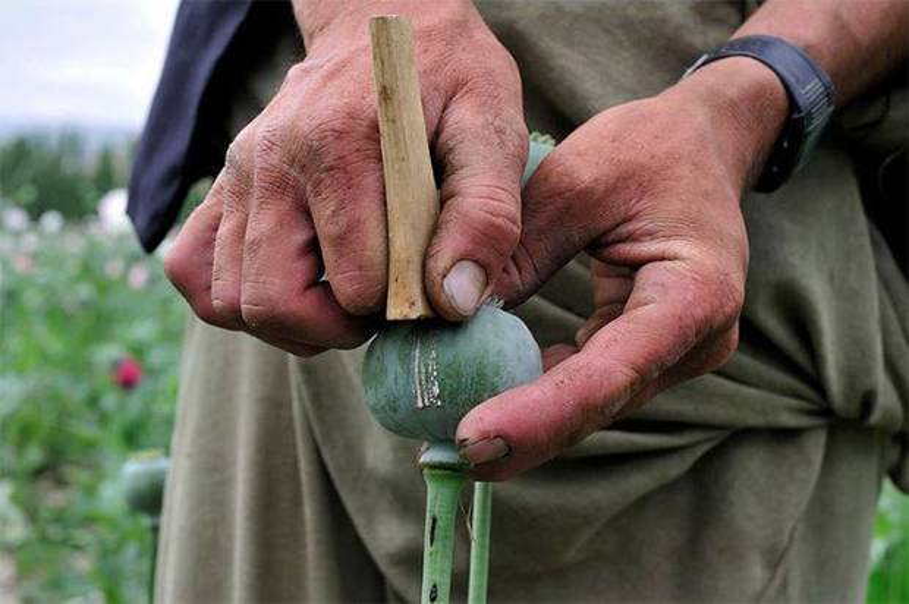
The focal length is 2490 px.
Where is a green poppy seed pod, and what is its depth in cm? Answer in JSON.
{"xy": [444, 370], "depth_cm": 81.9}
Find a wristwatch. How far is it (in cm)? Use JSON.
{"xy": [799, 96], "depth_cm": 99.5}
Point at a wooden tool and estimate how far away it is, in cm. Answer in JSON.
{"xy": [405, 167], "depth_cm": 81.3}
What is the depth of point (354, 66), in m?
0.871
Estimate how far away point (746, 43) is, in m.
1.002
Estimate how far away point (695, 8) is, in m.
1.057
